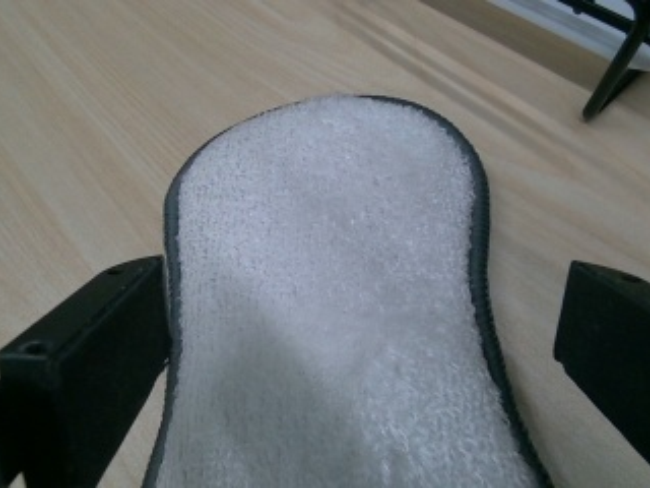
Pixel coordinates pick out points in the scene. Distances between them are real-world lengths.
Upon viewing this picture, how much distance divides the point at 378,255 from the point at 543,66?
9.9 cm

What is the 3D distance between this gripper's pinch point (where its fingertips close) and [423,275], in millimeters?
24

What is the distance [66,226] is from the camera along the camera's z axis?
0.155m

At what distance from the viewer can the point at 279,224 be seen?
13.4 centimetres

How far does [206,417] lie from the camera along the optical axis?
11.2cm

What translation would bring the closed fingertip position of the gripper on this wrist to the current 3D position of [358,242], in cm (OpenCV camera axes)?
(0.3, -0.7, 1.7)

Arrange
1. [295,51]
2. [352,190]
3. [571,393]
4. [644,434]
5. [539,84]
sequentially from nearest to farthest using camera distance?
[644,434]
[571,393]
[352,190]
[539,84]
[295,51]

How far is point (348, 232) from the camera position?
0.430 ft

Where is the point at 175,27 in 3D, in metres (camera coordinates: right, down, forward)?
(-0.066, -0.096, 0.194)

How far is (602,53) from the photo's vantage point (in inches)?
5.12

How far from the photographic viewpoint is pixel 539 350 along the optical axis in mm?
120

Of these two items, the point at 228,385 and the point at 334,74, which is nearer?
the point at 228,385

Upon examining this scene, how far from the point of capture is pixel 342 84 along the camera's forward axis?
0.169 meters

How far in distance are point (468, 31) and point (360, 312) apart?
0.123m

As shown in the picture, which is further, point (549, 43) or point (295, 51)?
point (295, 51)

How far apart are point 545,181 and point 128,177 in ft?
0.472

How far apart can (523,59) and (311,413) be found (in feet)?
0.474

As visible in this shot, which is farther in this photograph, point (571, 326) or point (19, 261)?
point (19, 261)

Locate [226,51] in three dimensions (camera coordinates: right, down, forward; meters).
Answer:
(-0.041, -0.081, 0.184)

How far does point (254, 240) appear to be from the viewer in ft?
0.433

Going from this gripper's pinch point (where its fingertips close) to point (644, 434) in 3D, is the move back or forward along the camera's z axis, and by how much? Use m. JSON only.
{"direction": "back", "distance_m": 0.042}

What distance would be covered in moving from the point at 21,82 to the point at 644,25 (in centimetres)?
23.0

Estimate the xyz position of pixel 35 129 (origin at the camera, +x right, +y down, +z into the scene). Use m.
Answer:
(-0.119, -0.047, 0.178)

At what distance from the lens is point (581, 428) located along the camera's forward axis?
111mm

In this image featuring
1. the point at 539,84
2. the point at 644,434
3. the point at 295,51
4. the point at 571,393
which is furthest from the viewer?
the point at 295,51

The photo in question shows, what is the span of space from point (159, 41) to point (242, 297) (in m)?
0.133

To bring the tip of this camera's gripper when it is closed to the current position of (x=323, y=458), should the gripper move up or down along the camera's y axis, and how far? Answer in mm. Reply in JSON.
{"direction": "down", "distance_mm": 45}
